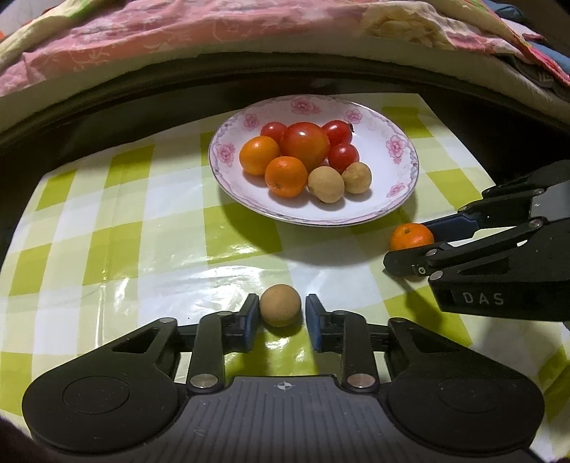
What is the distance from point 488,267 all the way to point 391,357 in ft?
0.187

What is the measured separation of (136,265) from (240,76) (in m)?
0.223

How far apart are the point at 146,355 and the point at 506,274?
12.8 cm

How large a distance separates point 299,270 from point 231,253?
0.167 feet

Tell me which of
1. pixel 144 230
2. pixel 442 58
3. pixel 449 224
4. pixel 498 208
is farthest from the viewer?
pixel 442 58

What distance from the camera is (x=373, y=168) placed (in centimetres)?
23.2

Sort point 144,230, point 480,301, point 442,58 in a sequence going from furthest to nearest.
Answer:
1. point 442,58
2. point 144,230
3. point 480,301

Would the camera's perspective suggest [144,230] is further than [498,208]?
Yes

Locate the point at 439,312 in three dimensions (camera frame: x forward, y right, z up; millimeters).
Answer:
(162, 111, -52)

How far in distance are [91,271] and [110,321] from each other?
52mm

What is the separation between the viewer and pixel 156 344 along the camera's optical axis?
7.5 cm

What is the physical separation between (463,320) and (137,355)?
199mm

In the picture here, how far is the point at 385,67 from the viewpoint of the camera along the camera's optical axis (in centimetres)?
26.4

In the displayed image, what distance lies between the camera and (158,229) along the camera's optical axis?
20.2 centimetres

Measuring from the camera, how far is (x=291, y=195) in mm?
203

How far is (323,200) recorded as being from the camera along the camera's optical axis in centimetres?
20.1

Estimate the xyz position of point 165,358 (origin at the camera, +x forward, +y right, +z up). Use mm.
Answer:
(74, -39, -38)

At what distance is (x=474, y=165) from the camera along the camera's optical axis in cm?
25.6

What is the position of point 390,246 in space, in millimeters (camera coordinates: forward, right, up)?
(182, 76, -5)

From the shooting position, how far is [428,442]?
0.117 ft

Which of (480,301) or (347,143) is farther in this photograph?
(347,143)

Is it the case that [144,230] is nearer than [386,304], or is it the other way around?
[386,304]

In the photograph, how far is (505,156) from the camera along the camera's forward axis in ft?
1.280
